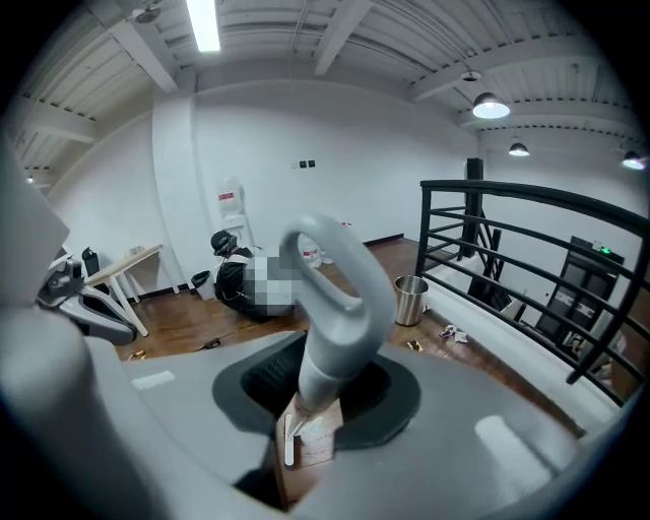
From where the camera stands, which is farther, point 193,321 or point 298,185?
point 298,185

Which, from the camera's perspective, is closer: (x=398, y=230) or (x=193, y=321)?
(x=193, y=321)

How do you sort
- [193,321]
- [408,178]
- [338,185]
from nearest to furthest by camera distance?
[193,321] < [338,185] < [408,178]

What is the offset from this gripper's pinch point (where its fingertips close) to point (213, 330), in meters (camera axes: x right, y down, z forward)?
(-0.946, 0.607, 1.010)

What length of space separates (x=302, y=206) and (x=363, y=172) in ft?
3.602

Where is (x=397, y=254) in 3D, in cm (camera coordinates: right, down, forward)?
(113.7, -2.7, 214.8)

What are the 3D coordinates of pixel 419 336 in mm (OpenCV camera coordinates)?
(675, 553, 875)

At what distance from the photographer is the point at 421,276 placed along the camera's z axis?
123.5 centimetres

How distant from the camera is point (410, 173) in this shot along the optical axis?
7.898 feet

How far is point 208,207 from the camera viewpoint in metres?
1.650

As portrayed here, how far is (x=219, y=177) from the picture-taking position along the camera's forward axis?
1.585 m

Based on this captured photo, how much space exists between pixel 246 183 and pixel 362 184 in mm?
1662

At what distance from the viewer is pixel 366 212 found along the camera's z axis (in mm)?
2384

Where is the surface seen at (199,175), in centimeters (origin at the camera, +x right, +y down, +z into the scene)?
(-148.1, -98.7, 144.4)

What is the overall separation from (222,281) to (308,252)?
1.172 meters

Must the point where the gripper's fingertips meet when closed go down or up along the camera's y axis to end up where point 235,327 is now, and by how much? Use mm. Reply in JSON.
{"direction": "down", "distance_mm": 565}

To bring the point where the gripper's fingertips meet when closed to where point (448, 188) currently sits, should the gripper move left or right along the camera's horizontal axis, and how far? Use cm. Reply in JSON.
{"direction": "right", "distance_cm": 86.4}

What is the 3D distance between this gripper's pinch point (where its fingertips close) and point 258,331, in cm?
124.8

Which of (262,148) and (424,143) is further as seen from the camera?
(424,143)

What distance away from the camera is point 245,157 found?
5.283 feet

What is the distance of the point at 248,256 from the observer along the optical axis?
3.658ft

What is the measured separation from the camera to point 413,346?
0.804 meters

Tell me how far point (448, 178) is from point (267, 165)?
3891mm

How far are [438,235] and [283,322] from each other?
1.411 metres

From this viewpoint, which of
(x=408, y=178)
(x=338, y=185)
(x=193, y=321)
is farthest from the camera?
(x=408, y=178)

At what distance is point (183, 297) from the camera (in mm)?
1647

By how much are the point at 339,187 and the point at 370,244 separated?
3.602 ft
